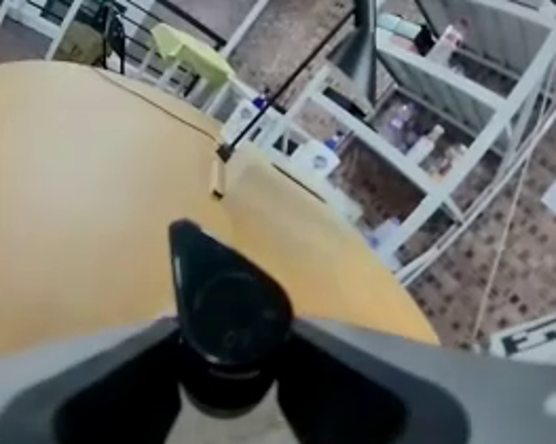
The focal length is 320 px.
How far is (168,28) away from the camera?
2256 millimetres

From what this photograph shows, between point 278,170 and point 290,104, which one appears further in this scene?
point 290,104

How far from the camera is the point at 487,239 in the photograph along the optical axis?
1.489 m

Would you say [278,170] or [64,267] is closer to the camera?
[64,267]

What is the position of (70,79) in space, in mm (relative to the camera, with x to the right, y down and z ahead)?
(-346, -234, 425)

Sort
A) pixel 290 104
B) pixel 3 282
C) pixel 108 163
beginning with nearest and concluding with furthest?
pixel 3 282 < pixel 108 163 < pixel 290 104

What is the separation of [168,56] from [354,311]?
2297 mm

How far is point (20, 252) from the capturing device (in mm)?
178

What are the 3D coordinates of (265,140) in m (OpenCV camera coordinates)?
(-0.065, -0.467, 1.797)

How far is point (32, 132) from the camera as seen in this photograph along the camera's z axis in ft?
0.872

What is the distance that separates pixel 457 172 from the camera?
1.105 meters

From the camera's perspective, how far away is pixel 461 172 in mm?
1099

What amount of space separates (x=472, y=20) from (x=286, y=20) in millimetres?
1989

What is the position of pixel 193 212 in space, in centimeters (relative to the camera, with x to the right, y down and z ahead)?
(-10.8, -1.1, 40.0)

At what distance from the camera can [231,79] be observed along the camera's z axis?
2.307 metres

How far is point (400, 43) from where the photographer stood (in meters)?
1.359

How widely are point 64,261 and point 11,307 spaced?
0.190 ft

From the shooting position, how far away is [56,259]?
19.9 cm

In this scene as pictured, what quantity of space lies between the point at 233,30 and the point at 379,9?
227.9 cm

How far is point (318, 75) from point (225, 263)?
70.19 inches

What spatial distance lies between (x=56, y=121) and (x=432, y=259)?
5.496ft

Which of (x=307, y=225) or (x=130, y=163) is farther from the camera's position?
(x=307, y=225)

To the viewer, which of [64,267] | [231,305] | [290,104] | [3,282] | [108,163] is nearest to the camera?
[231,305]
